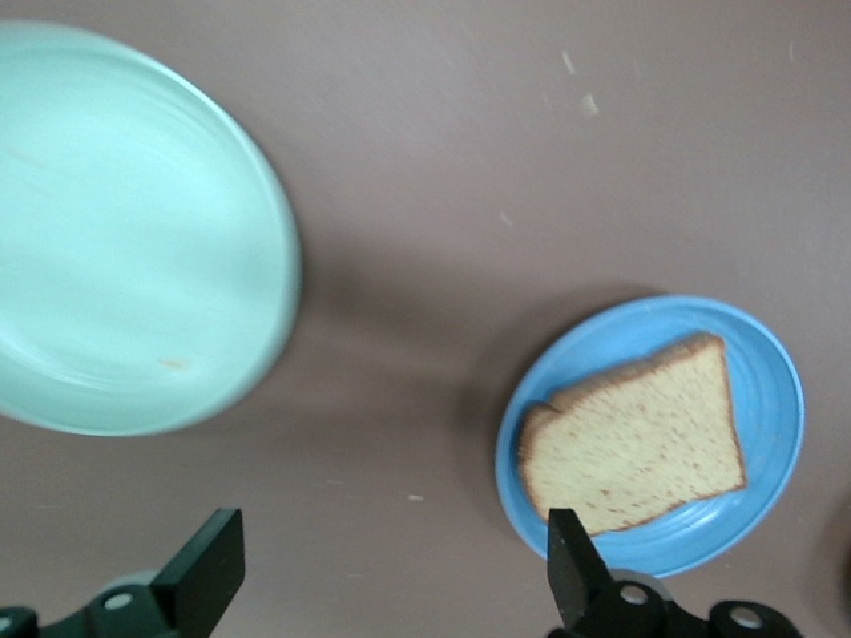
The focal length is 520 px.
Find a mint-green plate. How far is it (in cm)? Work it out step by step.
Position in the image: (121, 239)
Endpoints: (150, 59), (150, 433)
Apparent span = 433 - 59 = 374 px
Actual span ≈ 19.5 cm
Distance from the camera = focal length · actual span / apparent span = 520 · 19.5 / 374 = 27.1 cm
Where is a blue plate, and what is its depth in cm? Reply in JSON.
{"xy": [765, 348], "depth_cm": 30.9}
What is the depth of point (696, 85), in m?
0.28
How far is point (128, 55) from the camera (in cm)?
23.6
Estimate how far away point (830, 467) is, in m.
0.37
